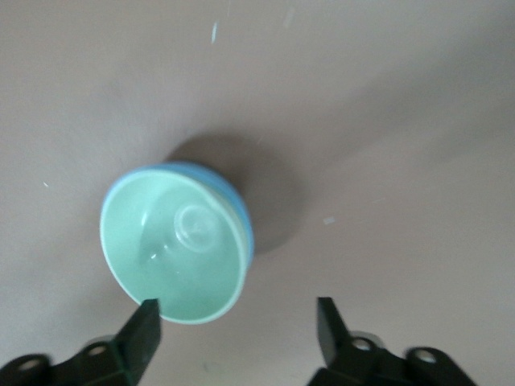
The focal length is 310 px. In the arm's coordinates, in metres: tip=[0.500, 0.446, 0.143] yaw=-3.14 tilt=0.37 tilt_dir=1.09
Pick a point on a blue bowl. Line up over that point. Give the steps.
Blue bowl: at (242, 216)
Spot straight below the gripper: (273, 192)
Error right in the picture ≈ -0.020 m
Error up in the picture ≈ -0.002 m
Picture right, in the arm's axes = (cos(yaw), sin(yaw)) = (cos(-3.14), sin(-3.14)) = (-1.000, -0.002)
Picture up, in the arm's axes = (-sin(yaw), cos(yaw)) = (0.002, -1.000)
Move = error right × picture right + error up × picture up = -0.020 × (-1.000, -0.002) + (-0.002) × (0.002, -1.000) = (0.020, 0.002) m
Target = tip + move = (0.500, 0.446) + (0.020, 0.002) = (0.520, 0.448) m
Distance to move = √(0.020² + 0.002²) = 0.02010 m
Lined up already (within 0.02 m)? 0.02010 ≥ 0.02, so no
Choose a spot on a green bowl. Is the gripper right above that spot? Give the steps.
Green bowl: at (173, 250)
Spot straight below the gripper: (273, 192)
Error right in the picture ≈ -0.085 m
Error up in the picture ≈ -0.042 m
Picture right, in the arm's axes = (cos(yaw), sin(yaw)) = (cos(-3.14), sin(-3.14)) = (-1.000, -0.002)
Picture up, in the arm's axes = (-sin(yaw), cos(yaw)) = (0.002, -1.000)
Move = error right × picture right + error up × picture up = -0.085 × (-1.000, -0.002) + (-0.042) × (0.002, -1.000) = (0.085, 0.042) m
Target = tip + move = (0.500, 0.446) + (0.085, 0.042) = (0.585, 0.488) m
Distance to move = √(0.085² + 0.042²) = 0.095 m
Lined up (within 0.02 m)? 0.095 ≥ 0.02, so no
